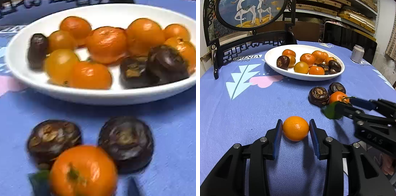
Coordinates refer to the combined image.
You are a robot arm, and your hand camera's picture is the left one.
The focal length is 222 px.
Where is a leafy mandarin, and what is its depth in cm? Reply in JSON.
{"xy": [83, 176], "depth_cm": 11.9}
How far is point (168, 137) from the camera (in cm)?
16.9
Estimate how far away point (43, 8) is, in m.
0.393
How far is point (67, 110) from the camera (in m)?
0.205
